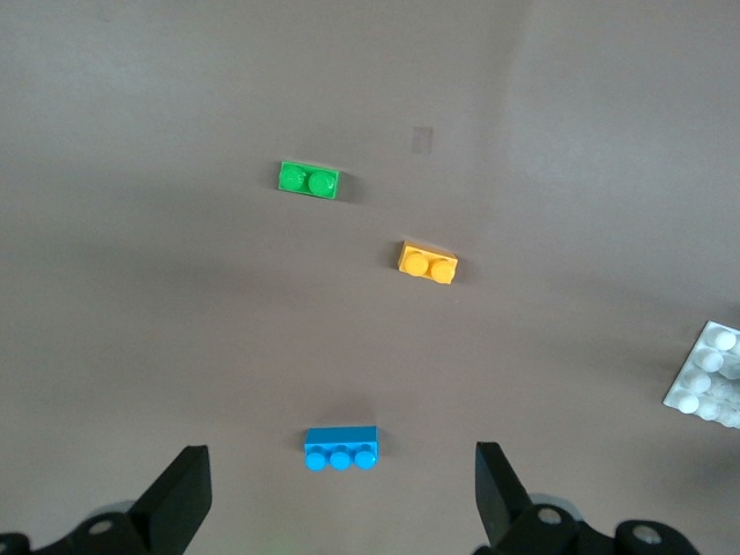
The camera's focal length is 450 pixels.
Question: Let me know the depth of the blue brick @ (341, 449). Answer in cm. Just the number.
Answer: 57.5

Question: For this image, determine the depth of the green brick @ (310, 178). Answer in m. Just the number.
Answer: 0.482

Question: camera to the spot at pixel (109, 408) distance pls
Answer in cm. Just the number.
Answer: 60.9

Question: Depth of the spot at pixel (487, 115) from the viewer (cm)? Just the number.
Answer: 51.2

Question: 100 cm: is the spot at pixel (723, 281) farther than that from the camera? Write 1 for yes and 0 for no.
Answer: 0

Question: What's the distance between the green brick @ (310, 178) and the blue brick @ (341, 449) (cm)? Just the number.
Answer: 34.0

